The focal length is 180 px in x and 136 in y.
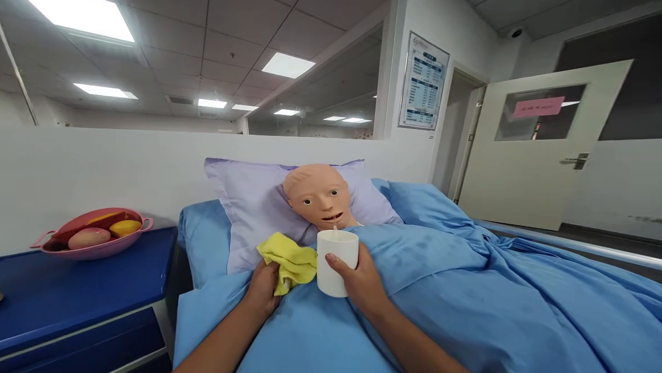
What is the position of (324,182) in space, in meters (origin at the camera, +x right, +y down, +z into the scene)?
(-0.020, -0.014, 0.432)

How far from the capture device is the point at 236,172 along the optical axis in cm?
45.4

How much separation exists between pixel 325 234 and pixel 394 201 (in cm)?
52.3

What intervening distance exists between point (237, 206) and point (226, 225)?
78 millimetres

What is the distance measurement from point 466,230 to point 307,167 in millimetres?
548

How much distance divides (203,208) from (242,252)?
0.221 m

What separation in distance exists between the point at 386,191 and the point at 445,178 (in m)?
2.538

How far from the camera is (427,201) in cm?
71.4

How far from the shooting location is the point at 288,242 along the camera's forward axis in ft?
1.196

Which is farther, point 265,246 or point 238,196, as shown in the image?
point 238,196

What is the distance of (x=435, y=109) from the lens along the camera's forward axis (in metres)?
1.711

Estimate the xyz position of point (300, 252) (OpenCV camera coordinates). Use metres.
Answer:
(-0.064, 0.174, 0.348)

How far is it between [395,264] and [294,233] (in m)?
0.222

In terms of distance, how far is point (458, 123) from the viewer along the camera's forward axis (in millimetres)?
2541

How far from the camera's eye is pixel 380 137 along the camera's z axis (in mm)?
1464

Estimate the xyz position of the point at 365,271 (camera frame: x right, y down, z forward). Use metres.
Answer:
(0.048, 0.173, 0.291)

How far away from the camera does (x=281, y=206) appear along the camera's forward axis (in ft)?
1.476

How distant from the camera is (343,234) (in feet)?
1.046

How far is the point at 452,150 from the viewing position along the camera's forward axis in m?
2.884
